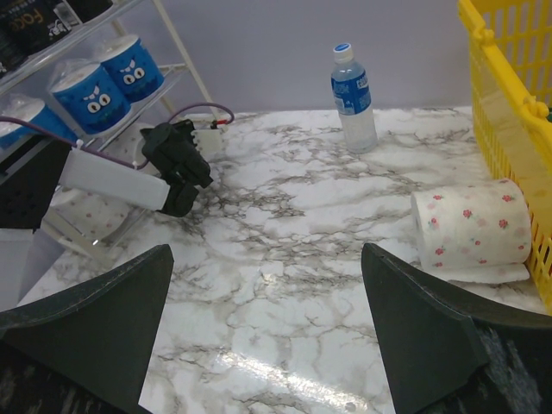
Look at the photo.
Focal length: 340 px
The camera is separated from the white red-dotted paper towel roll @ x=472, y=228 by 39.5 centimeters.
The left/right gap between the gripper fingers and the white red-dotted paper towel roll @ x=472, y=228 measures 23.5 centimeters right.
